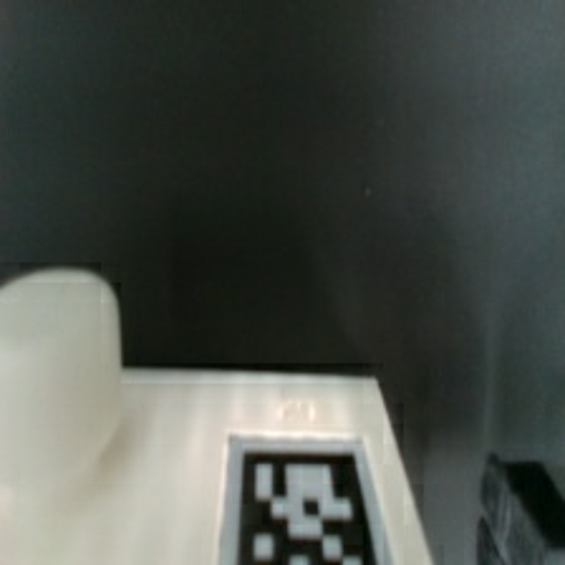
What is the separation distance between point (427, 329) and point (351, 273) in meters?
0.02

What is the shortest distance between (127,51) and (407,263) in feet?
0.20

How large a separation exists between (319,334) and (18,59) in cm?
6.6

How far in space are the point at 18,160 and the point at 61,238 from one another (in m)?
0.01

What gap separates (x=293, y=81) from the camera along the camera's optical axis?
7.8cm

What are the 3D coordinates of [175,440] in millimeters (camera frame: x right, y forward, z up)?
(-18, 66, -15)

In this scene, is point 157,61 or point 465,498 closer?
point 157,61

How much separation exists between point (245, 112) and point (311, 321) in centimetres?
2.9

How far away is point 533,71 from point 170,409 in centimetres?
7.9

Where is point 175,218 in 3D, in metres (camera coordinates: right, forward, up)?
(-0.023, 0.081, 0.007)

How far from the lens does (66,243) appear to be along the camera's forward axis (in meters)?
0.08

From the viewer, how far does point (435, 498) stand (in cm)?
9.7

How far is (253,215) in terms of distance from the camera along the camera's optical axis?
82mm

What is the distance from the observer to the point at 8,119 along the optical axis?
0.08 m

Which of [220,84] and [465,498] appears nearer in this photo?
[220,84]

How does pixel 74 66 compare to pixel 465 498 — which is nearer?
pixel 74 66

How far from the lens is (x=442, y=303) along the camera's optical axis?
0.09 meters

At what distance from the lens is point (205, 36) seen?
75 millimetres

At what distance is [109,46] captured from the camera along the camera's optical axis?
0.07m

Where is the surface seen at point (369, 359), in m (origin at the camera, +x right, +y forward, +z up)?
(0.019, 0.089, -0.010)

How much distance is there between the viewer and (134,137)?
78 millimetres
